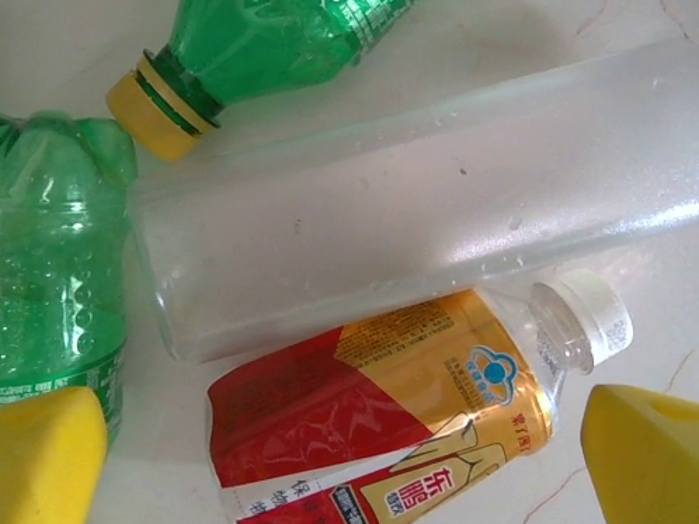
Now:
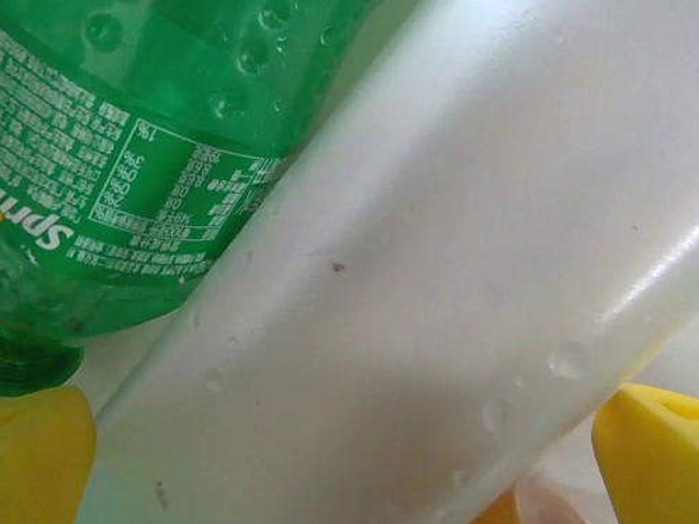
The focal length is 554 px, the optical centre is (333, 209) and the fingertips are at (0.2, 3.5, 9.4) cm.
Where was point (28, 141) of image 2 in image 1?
out of view
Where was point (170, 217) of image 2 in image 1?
[386, 5]
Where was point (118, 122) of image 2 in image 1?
out of view
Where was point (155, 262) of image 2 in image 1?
[364, 31]
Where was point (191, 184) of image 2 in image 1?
out of view
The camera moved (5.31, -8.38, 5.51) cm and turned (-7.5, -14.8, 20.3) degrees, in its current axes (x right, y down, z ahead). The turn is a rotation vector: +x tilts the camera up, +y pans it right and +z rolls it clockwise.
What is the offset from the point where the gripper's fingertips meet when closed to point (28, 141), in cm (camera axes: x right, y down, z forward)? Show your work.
In image 1: out of view, so can't triangulate
Depth ≈ 7.6 cm
Right of the camera = (x − centre x) × depth ÷ focal length = (28 − 333) × 7.6 ÷ 554 = -4.2 cm
Down from the camera = (y − centre y) × depth ÷ focal length = (141 − 209) × 7.6 ÷ 554 = -0.9 cm
Offset = (right, down, depth) − fingertips = (-4.2, -0.9, 7.6) − (0.2, 3.5, 9.4) = (-4.4, -4.4, -1.8) cm
If I closed now, would that point be between the fingertips? no
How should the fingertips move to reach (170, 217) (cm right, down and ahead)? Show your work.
In image 1: (386, 5)
Lens distortion: small
Without the rotation = (386, 5) rotated by (7.5, 14.8, -20.3) degrees = (444, -125)
Parallax in y = -125 − 217 = -342 px
Pixels from centre = -125 − 209 = -334 px
Depth = (focal length × move down − pixels from centre × move ahead) ÷ parallax = (554 × (-8.38) − (-334) × 5.51) ÷ (-342) = (-4642.52 − (-1840.34)) ÷ (-342) = -2802.18 ÷ (-342) = 8.2 cm
Right of the camera = (x − centre x) × depth ÷ focal length = (170 − 333) × 8.2 ÷ 554 = -2.4 cm
Down from the camera = (y − centre y) × depth ÷ focal length = (217 − 209) × 8.2 ÷ 554 = 0.1 cm
Offset = (right, down, depth) − fingertips = (-2.4, 0.1, 8.2) − (0.2, 3.5, 9.4) = (-2.6, -3.4, -1.2) cm
If I closed now, would that point be between the fingertips? no
